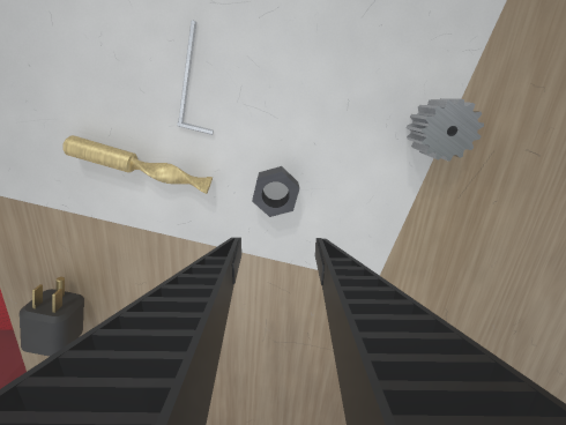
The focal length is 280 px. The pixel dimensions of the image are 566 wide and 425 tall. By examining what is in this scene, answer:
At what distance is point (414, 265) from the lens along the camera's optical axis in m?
0.200

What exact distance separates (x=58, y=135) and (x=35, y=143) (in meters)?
0.016

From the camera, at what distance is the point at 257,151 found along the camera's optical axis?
165mm

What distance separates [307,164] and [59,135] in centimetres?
15.0

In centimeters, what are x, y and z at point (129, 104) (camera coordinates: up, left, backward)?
(6.3, 8.8, -15.3)

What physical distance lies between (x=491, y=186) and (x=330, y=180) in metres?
0.103

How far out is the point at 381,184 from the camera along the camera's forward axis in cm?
17.5

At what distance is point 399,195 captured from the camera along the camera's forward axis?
178mm

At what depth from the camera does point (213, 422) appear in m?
0.266

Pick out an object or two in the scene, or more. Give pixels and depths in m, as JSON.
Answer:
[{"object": "gear", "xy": [438, 126], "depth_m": 0.142}, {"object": "nut", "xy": [272, 203], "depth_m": 0.171}, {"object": "charger", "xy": [51, 319], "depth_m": 0.184}, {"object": "hex key", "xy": [186, 82], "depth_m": 0.146}]

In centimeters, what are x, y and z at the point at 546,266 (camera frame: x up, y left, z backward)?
(-3.6, -18.7, -20.1)

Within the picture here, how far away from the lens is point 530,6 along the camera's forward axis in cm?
13.6

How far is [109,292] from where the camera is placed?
0.680 ft

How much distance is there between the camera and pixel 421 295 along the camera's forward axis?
21.1cm

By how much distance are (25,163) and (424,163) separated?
0.247 m
